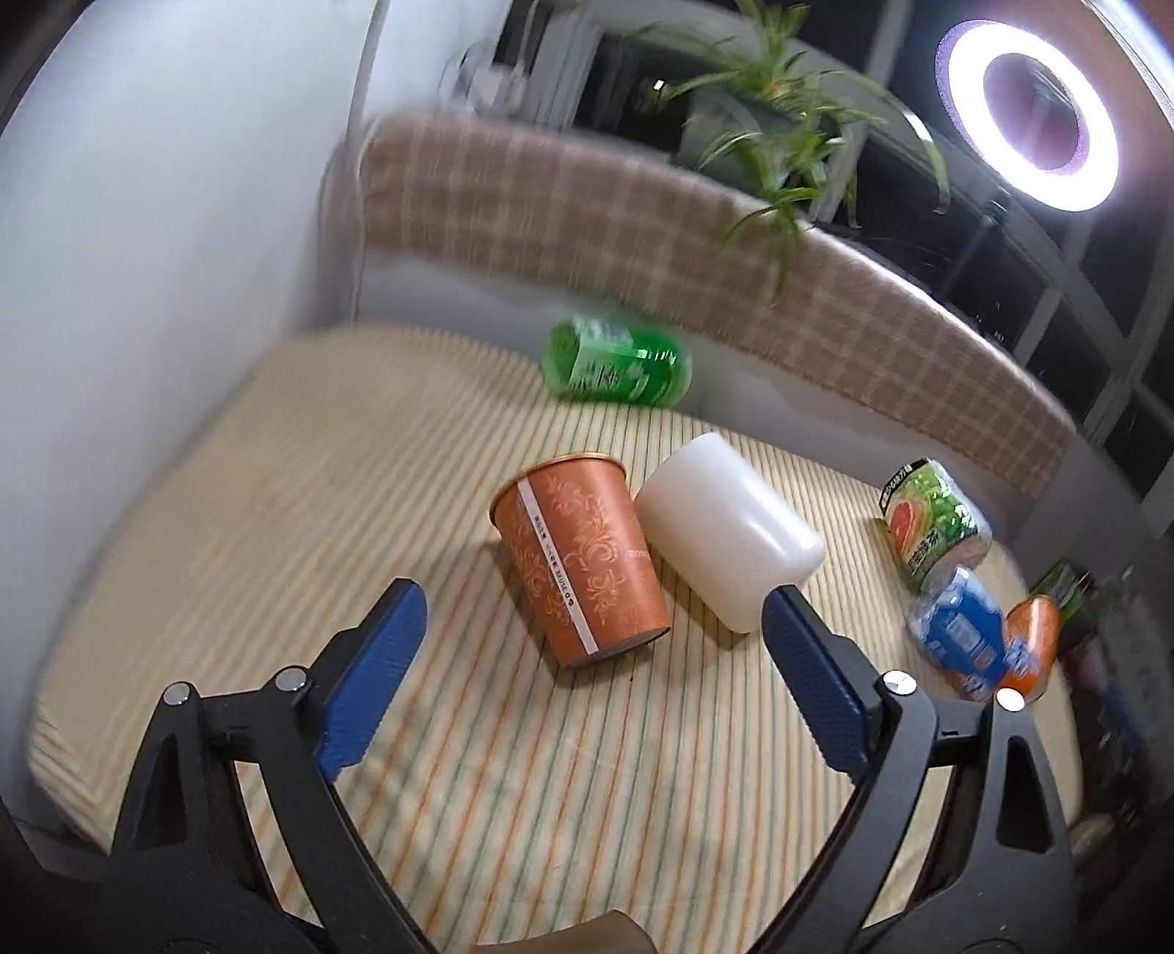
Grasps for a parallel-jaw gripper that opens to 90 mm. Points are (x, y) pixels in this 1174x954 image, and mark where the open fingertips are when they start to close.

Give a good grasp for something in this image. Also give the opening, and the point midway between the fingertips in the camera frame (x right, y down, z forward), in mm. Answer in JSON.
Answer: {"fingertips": [[484, 563], [657, 540]], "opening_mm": 88, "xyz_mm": [-5, 39, 205]}

